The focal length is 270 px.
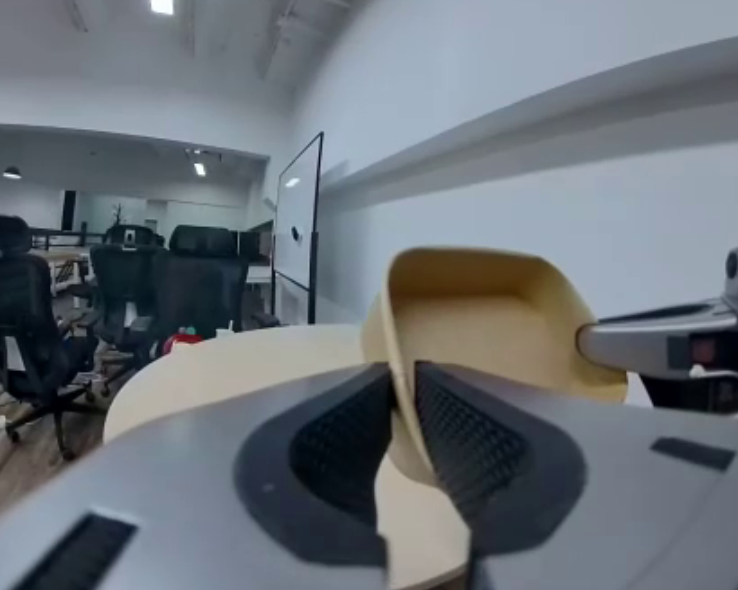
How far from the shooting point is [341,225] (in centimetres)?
191.2

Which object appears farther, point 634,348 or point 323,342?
point 323,342

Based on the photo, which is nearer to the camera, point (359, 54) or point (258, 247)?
point (359, 54)

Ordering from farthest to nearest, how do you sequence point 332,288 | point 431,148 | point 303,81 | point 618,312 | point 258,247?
point 258,247
point 303,81
point 332,288
point 431,148
point 618,312

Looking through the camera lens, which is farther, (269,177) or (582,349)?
(269,177)

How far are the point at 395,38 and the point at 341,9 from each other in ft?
4.19

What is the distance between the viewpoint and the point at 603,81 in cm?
35.9

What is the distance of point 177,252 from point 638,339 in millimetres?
1711

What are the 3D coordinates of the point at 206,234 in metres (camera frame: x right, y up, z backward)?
(-0.925, 0.305, -1.397)

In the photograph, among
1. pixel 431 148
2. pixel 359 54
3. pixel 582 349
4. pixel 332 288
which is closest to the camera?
pixel 582 349

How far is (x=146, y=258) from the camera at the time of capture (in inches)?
58.45

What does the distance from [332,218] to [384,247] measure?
0.81 metres

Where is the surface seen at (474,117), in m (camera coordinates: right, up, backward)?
(0.316, 0.525, -0.659)

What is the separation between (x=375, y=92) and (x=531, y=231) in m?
1.09

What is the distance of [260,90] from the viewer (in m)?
2.69

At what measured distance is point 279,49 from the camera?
2.07 meters

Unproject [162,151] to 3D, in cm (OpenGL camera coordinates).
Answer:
(-404.5, 250.5, -407.0)

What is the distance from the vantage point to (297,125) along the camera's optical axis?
8.385 ft

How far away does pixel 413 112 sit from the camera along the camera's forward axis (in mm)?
912

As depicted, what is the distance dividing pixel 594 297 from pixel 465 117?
0.65m

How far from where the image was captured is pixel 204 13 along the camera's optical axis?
1.50 metres

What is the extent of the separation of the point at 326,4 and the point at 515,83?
220.4 cm

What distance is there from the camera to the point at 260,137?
284.3 cm
